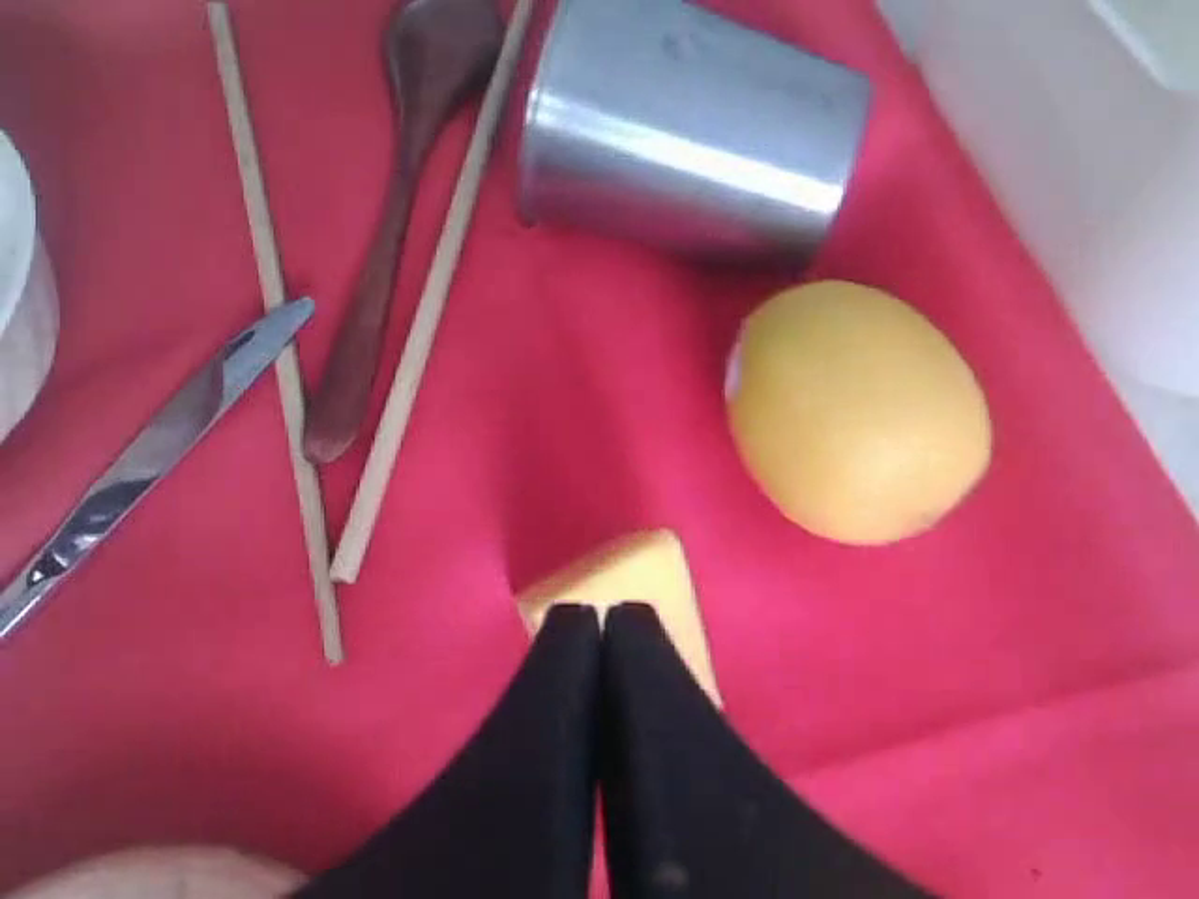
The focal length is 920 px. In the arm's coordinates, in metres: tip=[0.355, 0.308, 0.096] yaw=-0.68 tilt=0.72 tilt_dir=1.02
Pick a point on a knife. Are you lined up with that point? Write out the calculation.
Knife: at (218, 384)
Spot straight below the gripper: (642, 714)
Offset right in the image ≈ -0.122 m
Offset up in the image ≈ 0.089 m
Image right, in the arm's axes = (cos(yaw), sin(yaw)) = (cos(-0.68), sin(-0.68)) = (0.778, -0.629)
Image up, in the arm's axes = (-sin(yaw), cos(yaw)) = (0.629, 0.778)
Move = offset right × image right + offset up × image up = -0.122 × (0.778, -0.629) + 0.089 × (0.629, 0.778) = (-0.039, 0.146) m
Goal = tip + move = (0.355, 0.308) + (-0.039, 0.146) = (0.316, 0.454) m
Length of the move = √((-0.039)² + 0.146²) = 0.151 m
Lined up (within 0.02 m)? 0.151 ≥ 0.02, so no
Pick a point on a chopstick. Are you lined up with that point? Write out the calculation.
Chopstick: at (313, 544)
Spot straight below the gripper: (642, 714)
Offset right in the image ≈ -0.089 m
Offset up in the image ≈ 0.043 m
Image right, in the arm's axes = (cos(yaw), sin(yaw)) = (cos(-0.68), sin(-0.68)) = (0.778, -0.629)
Image up, in the arm's axes = (-sin(yaw), cos(yaw)) = (0.629, 0.778)
Move = offset right × image right + offset up × image up = -0.089 × (0.778, -0.629) + 0.043 × (0.629, 0.778) = (-0.042, 0.089) m
Goal = tip + move = (0.355, 0.308) + (-0.042, 0.089) = (0.313, 0.397) m
Length of the move = √((-0.042)² + 0.089²) = 0.098 m
Lined up (within 0.02 m)? 0.098 ≥ 0.02, so no
